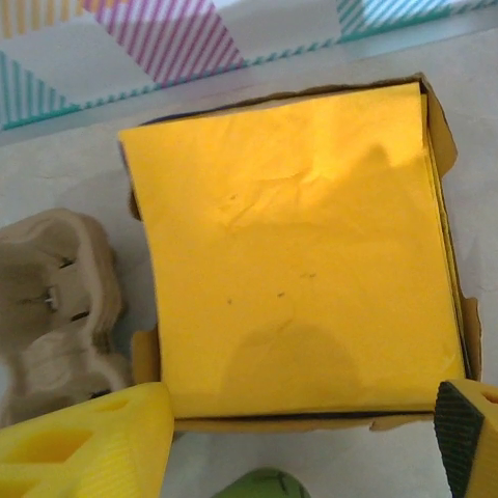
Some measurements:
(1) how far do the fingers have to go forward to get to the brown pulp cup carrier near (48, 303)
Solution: The forward offset of the brown pulp cup carrier near (48, 303) from the gripper's fingertips along the gripper's axis is 204mm.
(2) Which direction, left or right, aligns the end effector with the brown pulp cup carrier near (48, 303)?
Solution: To reach the brown pulp cup carrier near (48, 303), the hand has to go left.
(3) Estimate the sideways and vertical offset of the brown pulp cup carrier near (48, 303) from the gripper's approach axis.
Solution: The alignment correction needed for the brown pulp cup carrier near (48, 303) in the end effector's frame is 203mm to the left and 109mm down.
